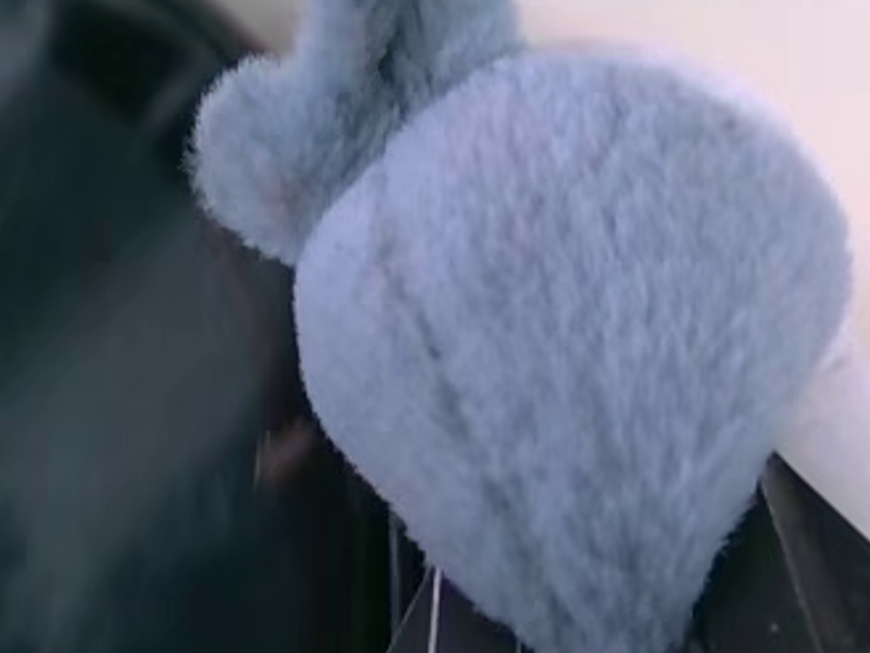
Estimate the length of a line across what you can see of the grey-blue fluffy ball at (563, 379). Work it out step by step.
Physical size: about 3.7 cm
Opposite edges: (387, 499), (833, 196)
Apparent size = sqrt((833 - 387)^2 + (499 - 196)^2) = 539 px
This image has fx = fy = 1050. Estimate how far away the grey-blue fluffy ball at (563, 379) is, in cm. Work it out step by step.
Distance = focal length * physical size / apparent size = 1050 * 3.7 / 539 = 7.2 cm
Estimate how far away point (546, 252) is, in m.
0.068
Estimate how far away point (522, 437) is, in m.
0.068
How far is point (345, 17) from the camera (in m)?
0.081
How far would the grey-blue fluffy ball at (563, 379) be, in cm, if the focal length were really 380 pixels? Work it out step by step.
Distance = focal length * physical size / apparent size = 380 * 3.7 / 539 = 2.6 cm
